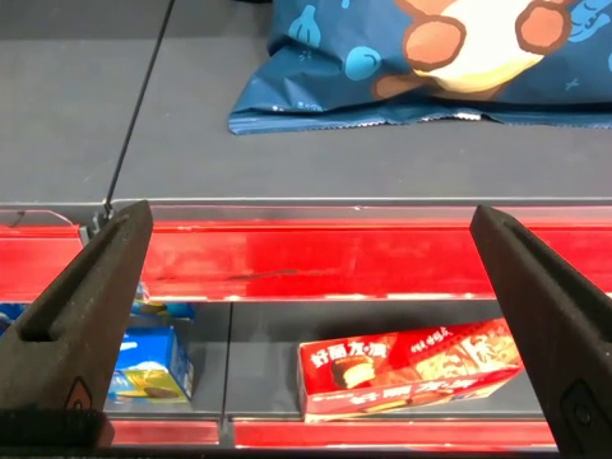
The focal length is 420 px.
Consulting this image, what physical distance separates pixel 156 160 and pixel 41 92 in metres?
0.09

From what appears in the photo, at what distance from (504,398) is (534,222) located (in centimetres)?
43.1

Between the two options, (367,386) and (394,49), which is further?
(367,386)

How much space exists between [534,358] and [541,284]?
1.8cm

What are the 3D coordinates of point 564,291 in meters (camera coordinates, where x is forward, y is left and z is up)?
(0.091, -0.055, -0.013)

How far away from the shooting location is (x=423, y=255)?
0.19m

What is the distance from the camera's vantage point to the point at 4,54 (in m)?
0.24

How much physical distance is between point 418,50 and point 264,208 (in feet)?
0.30

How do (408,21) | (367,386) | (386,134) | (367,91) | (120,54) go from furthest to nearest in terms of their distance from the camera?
(367,386) > (120,54) > (386,134) > (367,91) > (408,21)

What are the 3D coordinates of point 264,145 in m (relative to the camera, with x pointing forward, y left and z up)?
(0.202, 0.020, 0.041)

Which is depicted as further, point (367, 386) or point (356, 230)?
point (367, 386)

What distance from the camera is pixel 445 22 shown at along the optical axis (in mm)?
165

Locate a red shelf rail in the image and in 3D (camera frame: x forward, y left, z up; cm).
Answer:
(313, 260), at (18.6, -0.3, -1.4)

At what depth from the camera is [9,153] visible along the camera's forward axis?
7.73 inches

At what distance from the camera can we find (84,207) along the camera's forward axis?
0.591 feet

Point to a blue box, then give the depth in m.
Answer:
(154, 364), 0.420 m

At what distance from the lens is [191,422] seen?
0.51m

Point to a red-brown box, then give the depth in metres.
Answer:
(408, 370), 0.439 metres

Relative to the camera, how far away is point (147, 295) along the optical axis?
0.19m

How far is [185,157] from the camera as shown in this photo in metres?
0.20
